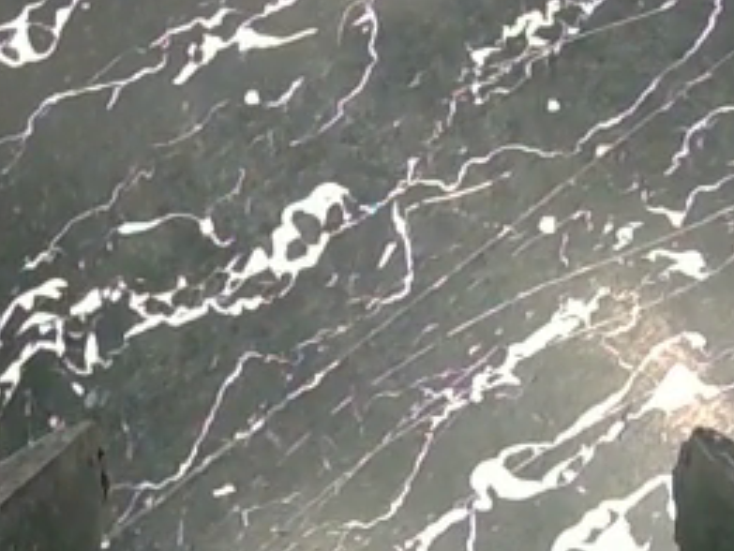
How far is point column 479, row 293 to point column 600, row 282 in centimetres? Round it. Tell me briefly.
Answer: About 5 cm apart.
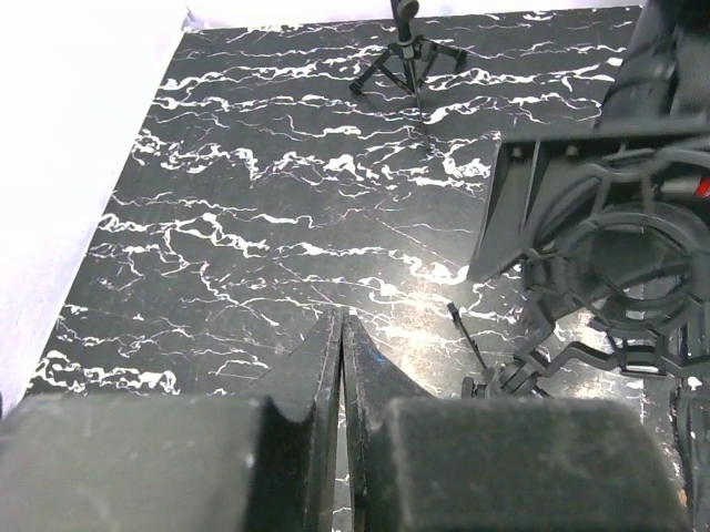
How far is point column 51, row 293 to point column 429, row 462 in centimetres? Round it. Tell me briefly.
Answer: About 69 cm apart.
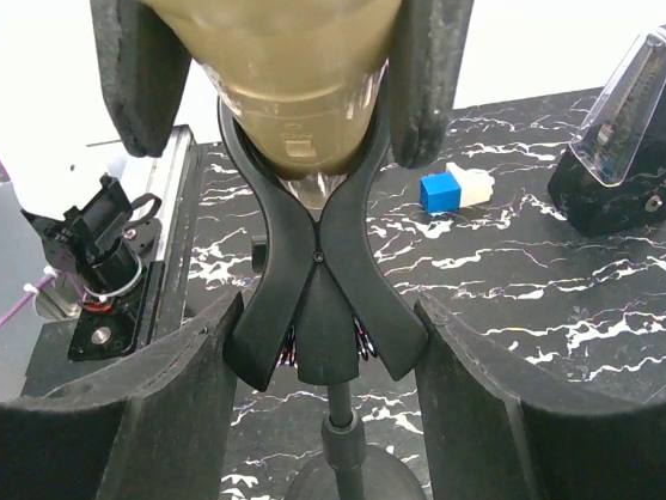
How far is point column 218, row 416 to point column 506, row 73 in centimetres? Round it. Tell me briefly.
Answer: About 75 cm apart.
